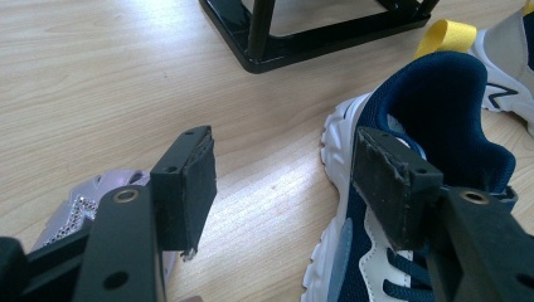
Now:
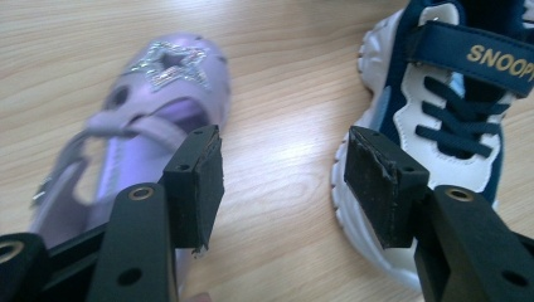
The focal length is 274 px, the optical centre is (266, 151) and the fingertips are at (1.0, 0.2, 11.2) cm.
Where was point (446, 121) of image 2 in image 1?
[416, 276]
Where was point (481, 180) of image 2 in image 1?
out of view
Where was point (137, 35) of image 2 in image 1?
[71, 157]
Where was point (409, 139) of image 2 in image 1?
[378, 295]
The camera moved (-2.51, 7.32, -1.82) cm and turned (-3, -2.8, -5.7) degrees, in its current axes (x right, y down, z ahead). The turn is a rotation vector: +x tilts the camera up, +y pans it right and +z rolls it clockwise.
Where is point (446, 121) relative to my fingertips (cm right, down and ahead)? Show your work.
Same point in image 1: (416, 276)
Lens distortion: small
Without the rotation = (416, 276) rotated by (3, 2.8, 5.7) degrees = (417, 277)
Parallax in y = 277 − 121 = 156 px
Pixels from centre = 277 − 151 = 126 px
Depth = (focal length × move down − pixels from centre × move ahead) ÷ parallax = (274 × 7.32 − 126 × (-1.82)) ÷ 156 = (2005.68 − (-229.32)) ÷ 156 = 2235 ÷ 156 = 14.3 cm
Right of the camera = (x − centre x) × depth ÷ focal length = (446 − 266) × 14.3 ÷ 274 = 9.4 cm
Down from the camera = (y − centre y) × depth ÷ focal length = (121 − 151) × 14.3 ÷ 274 = -1.6 cm
From the fingertips = (right, down, depth) − fingertips = (9.4, -1.6, 14.3) − (1.0, 0.2, 11.2) = (8.4, -1.8, 3.1) cm
Between the fingers? no
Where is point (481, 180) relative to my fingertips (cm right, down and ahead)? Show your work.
Same point in image 1: out of view, so can't triangulate
Depth ≈ 14.8 cm
Right of the camera = (x − centre x) × depth ÷ focal length = (481 − 266) × 14.8 ÷ 274 = 11.6 cm
Down from the camera = (y − centre y) × depth ÷ focal length = (180 − 151) × 14.8 ÷ 274 = 1.6 cm
From the fingertips = (right, down, depth) − fingertips = (11.6, 1.6, 14.8) − (1.0, 0.2, 11.2) = (10.6, 1.4, 3.6) cm
Between the fingers? no
